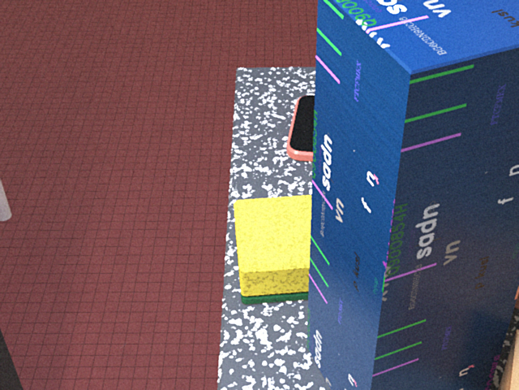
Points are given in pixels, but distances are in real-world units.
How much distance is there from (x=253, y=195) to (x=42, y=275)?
0.93 m

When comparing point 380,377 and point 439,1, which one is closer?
point 439,1

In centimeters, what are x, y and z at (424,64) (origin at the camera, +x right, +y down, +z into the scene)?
(5.1, -4.0, 23.6)

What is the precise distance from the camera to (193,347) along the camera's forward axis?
1224mm

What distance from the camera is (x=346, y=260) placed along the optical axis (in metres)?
0.33

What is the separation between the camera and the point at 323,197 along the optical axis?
13.06 inches

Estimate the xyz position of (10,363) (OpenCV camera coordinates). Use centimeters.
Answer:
(-29.6, 20.0, 91.1)

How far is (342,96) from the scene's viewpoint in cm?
28.5

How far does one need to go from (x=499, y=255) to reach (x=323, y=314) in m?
0.10

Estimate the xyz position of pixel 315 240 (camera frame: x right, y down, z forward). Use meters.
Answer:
(0.026, 0.021, 0.358)

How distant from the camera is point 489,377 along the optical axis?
377mm

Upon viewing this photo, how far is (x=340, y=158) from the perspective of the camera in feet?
0.99

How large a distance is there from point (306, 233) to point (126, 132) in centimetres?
127.0

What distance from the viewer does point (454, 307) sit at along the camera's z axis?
32.5 centimetres

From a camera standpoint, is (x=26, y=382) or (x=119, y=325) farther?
(x=119, y=325)

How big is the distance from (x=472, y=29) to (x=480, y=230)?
84 mm

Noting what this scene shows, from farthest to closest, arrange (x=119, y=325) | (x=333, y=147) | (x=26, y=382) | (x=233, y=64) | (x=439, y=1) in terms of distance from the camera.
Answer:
(x=233, y=64) > (x=119, y=325) > (x=26, y=382) > (x=333, y=147) > (x=439, y=1)

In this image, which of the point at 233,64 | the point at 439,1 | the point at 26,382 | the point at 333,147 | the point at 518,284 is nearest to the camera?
the point at 439,1

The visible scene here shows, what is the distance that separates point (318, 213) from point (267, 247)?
0.316 feet

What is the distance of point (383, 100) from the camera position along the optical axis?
10.03 inches

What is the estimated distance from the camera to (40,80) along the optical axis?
1.83 meters

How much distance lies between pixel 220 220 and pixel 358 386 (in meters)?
1.10
